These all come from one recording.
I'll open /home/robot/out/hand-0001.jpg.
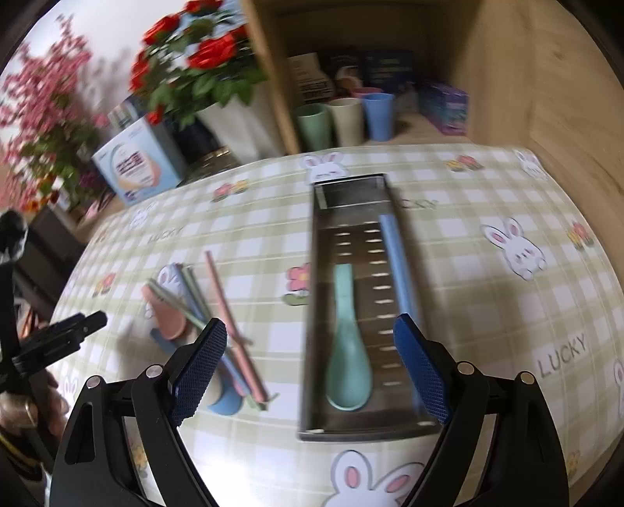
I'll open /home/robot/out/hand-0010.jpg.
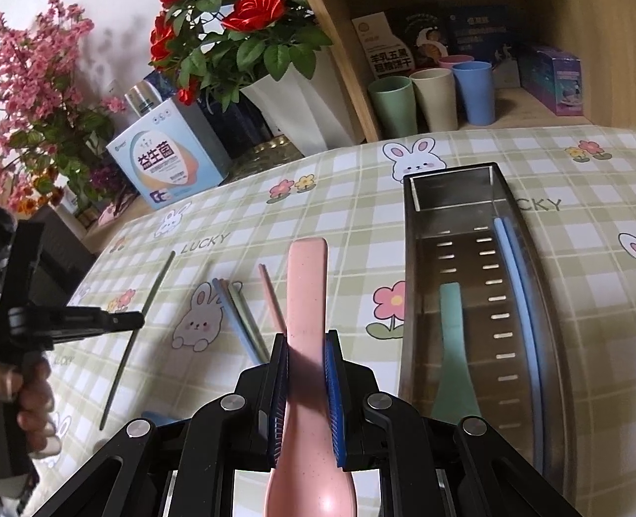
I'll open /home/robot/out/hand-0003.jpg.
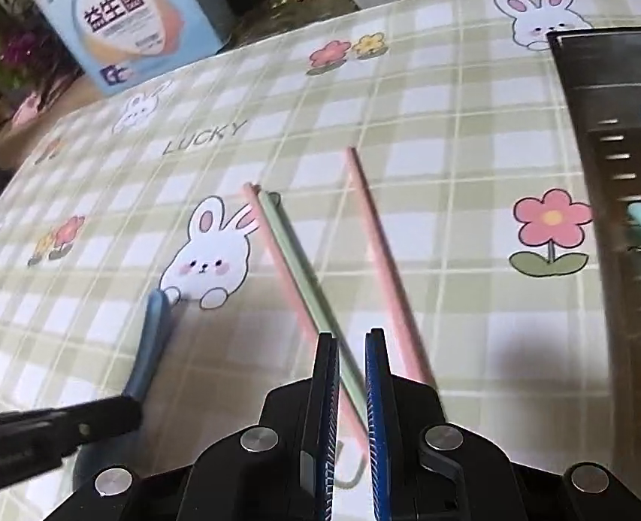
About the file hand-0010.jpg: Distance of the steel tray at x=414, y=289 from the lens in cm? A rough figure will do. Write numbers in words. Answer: nineteen centimetres
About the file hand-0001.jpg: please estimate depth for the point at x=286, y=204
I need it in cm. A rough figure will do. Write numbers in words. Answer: thirty-six centimetres
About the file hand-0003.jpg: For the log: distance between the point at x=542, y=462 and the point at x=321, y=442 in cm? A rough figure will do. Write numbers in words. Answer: twelve centimetres
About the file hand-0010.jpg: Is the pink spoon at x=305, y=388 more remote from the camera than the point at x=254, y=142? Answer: nope
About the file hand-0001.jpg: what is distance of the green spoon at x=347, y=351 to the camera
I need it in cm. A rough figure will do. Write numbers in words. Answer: nineteen centimetres
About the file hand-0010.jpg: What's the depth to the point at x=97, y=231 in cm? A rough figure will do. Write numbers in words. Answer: ninety-seven centimetres
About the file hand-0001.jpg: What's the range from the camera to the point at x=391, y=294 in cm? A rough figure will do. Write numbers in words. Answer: twenty-three centimetres
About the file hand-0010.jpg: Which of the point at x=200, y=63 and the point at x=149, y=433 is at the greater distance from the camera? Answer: the point at x=200, y=63
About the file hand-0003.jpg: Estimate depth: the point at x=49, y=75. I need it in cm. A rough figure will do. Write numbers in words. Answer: ninety centimetres
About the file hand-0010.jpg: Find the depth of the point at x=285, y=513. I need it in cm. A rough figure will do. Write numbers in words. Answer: nine centimetres
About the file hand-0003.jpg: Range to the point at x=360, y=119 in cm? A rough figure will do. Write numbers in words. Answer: thirty-two centimetres
